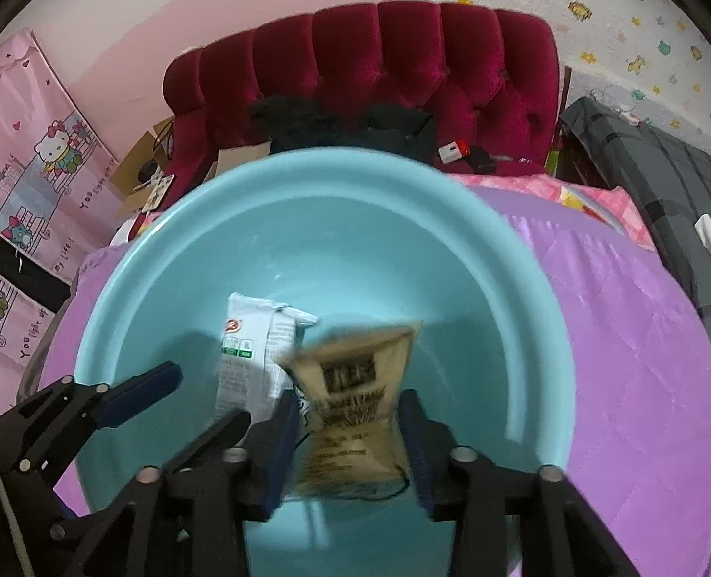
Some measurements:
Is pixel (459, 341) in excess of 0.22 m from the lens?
Nope.
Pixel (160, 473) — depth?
0.059 m.
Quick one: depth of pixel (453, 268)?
0.151 m.
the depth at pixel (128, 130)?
0.920 m.
